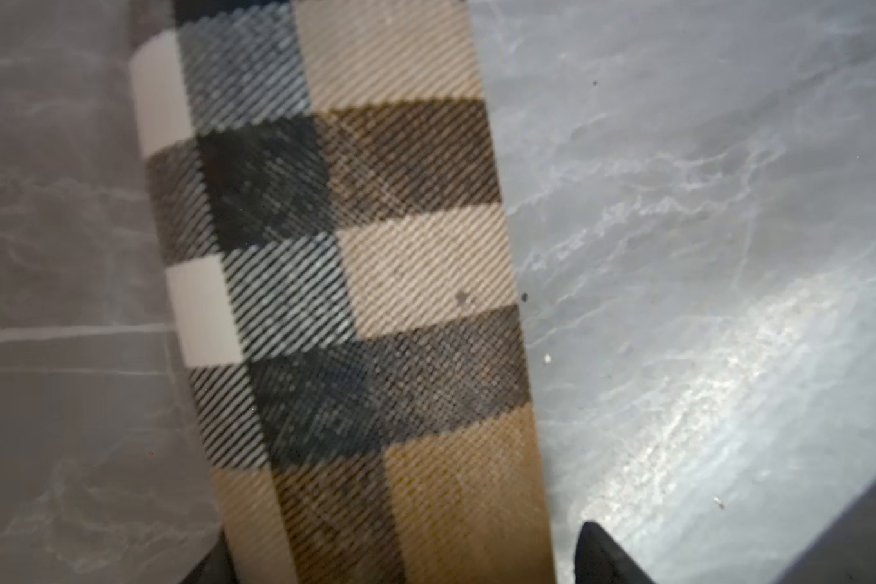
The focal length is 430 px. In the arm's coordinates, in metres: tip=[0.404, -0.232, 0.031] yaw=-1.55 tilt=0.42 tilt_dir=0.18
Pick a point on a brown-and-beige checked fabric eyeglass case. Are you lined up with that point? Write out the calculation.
Brown-and-beige checked fabric eyeglass case: pixel (350, 272)
Where the gripper would land: (424, 512)
Error right in the picture ≈ -0.008 m
Error up in the picture ≈ 0.056 m
Picture right, in the arm's axes = (cos(yaw), sin(yaw)) = (cos(-1.55), sin(-1.55)) = (0.021, -1.000)
Picture up, in the arm's axes = (-sin(yaw), cos(yaw)) = (1.000, 0.021)
Move = error right × picture right + error up × picture up = -0.008 × (0.021, -1.000) + 0.056 × (1.000, 0.021) = (0.056, 0.009) m
New position = tip + move = (0.404, -0.232) + (0.056, 0.009) = (0.460, -0.223) m
Distance to move = √(0.056² + 0.009²) = 0.057 m
Lined up (within 0.02 m)? 0.057 ≥ 0.02, so no
